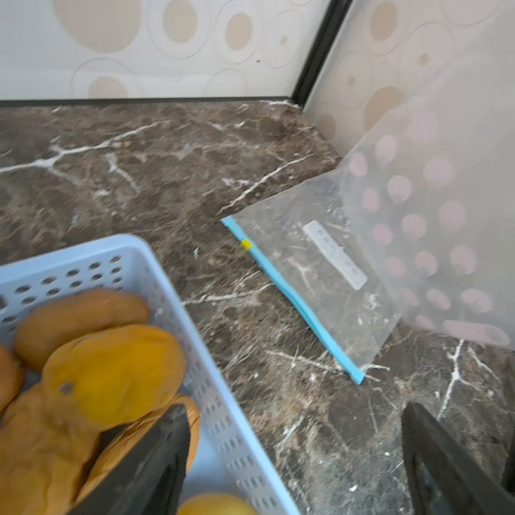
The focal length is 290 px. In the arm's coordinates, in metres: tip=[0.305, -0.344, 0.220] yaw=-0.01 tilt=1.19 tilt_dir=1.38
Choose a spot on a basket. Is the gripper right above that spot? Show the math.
Basket: at (113, 262)
Where the gripper would land: (195, 473)
Gap right in the picture ≈ -0.103 m
Gap up in the picture ≈ 0.128 m
Picture right, in the arm's axes = (cos(yaw), sin(yaw)) = (cos(-0.01), sin(-0.01)) = (1.000, -0.010)
Picture up, in the arm's axes = (-sin(yaw), cos(yaw)) = (0.010, 1.000)
Move = gap right × picture right + gap up × picture up = -0.103 × (1.000, -0.010) + 0.128 × (0.010, 1.000) = (-0.102, 0.129) m
New position = tip + move = (0.305, -0.344) + (-0.102, 0.129) = (0.203, -0.215) m
Distance to move = √((-0.102)² + 0.129²) = 0.164 m
Lined up (within 0.02 m)? 0.164 ≥ 0.02, so no
